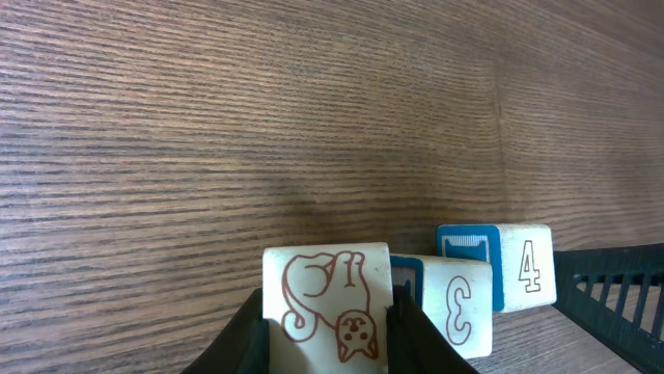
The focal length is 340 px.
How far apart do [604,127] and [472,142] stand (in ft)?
0.424

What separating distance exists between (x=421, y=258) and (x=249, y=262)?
53 mm

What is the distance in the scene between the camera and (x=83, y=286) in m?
0.085

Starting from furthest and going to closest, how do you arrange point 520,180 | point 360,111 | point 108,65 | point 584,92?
1. point 584,92
2. point 520,180
3. point 360,111
4. point 108,65

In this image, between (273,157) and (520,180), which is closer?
(273,157)

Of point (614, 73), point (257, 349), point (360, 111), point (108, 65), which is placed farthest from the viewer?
point (614, 73)

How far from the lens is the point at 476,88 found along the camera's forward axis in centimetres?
16.4

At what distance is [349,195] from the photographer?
4.88 inches

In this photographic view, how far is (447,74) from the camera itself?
155mm

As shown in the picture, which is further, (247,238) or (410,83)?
(410,83)

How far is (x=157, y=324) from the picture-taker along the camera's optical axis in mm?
91

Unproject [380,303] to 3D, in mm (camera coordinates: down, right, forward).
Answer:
(28, 11, 81)

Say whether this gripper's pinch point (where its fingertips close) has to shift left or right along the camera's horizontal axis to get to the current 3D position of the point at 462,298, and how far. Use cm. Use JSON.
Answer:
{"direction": "right", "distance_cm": 4.1}

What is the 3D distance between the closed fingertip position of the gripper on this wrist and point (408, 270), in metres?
0.027

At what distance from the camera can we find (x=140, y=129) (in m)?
0.095

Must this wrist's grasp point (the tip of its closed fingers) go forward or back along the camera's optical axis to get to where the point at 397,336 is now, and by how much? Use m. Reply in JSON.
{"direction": "back", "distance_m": 0.021}

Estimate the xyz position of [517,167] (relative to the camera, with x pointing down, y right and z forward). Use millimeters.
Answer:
(-10, 94, 171)

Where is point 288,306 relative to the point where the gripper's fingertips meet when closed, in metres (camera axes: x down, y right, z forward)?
(-0.006, -0.009, -0.017)

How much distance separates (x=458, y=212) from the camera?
5.85 inches

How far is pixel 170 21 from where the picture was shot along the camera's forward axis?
0.102 metres

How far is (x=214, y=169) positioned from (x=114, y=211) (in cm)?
2.9

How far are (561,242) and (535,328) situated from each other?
0.050 meters

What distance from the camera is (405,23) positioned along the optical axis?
14.7 centimetres

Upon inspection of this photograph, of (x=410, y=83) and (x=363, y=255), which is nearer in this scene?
(x=363, y=255)

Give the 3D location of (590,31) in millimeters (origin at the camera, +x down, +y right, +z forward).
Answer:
(-105, 174, 224)

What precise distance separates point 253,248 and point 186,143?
0.124 feet
